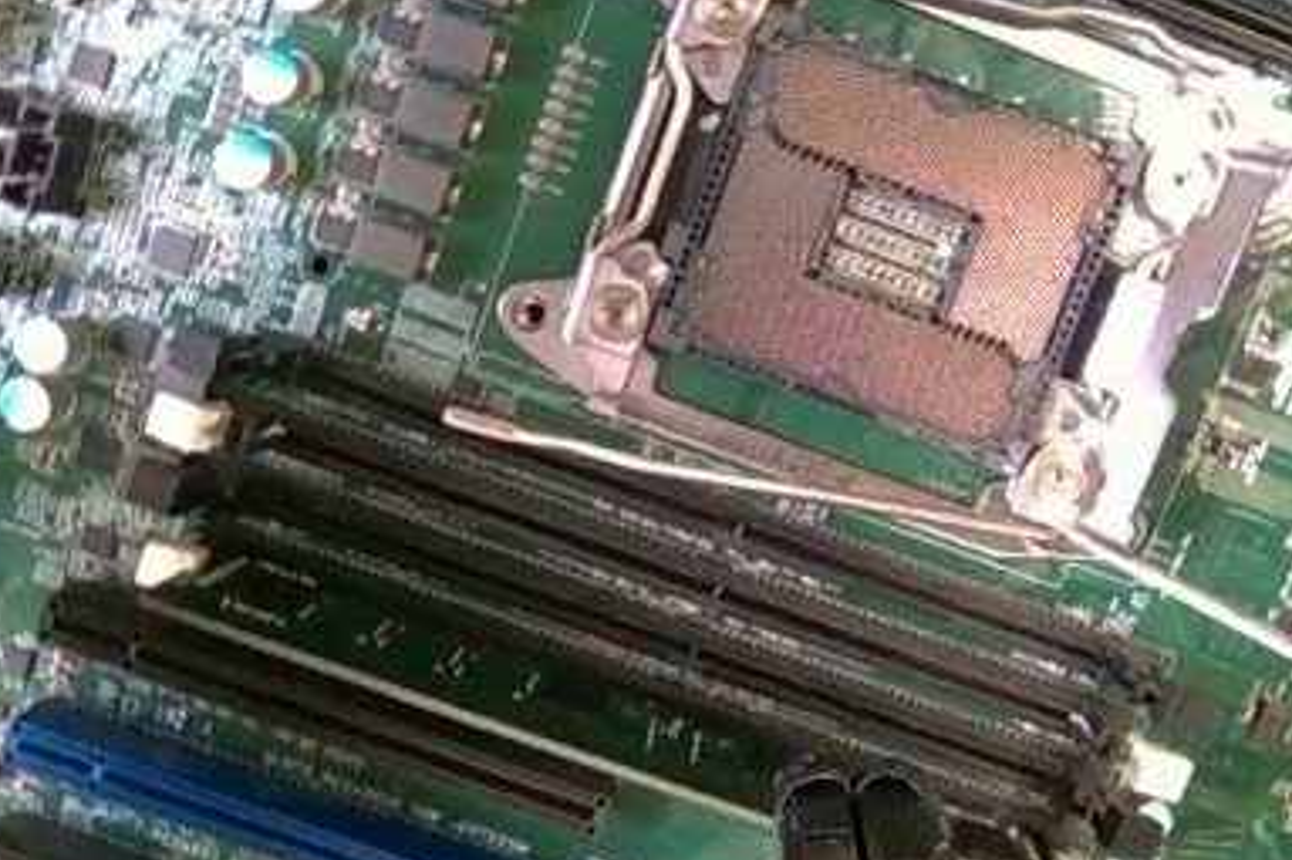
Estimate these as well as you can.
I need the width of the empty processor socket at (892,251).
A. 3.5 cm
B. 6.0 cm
B
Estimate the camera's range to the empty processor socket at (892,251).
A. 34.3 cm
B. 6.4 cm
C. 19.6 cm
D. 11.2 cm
C
